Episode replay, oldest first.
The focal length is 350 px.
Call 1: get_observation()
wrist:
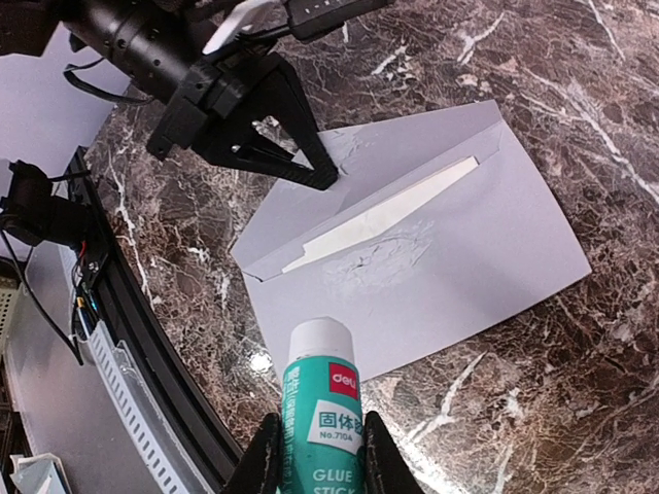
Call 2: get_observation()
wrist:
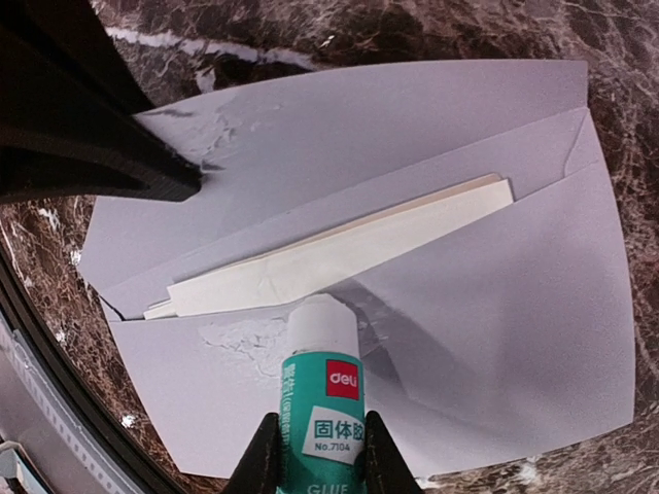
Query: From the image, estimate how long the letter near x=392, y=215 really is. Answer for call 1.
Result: 15.6 centimeters.
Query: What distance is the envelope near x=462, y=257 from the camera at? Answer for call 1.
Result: 20.4 centimeters.
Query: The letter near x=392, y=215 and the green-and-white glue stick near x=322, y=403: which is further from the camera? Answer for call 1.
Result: The letter.
